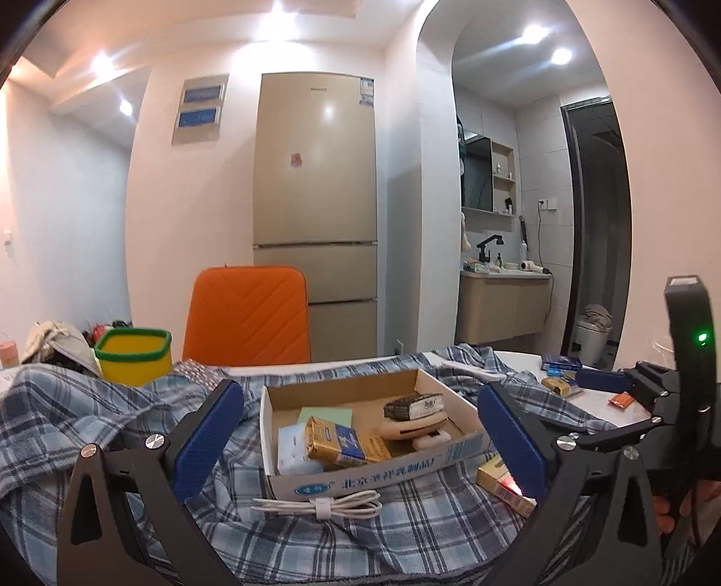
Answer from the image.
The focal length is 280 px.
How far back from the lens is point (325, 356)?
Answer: Somewhere near 1202 millimeters.
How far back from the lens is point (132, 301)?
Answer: Somewhere near 1335 millimeters.
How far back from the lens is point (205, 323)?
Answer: Somewhere near 679 millimeters.
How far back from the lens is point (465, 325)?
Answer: Somewhere near 1551 millimeters.
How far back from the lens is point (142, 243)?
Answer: Somewhere near 1304 millimeters.
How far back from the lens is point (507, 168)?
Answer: Somewhere near 1873 millimeters.
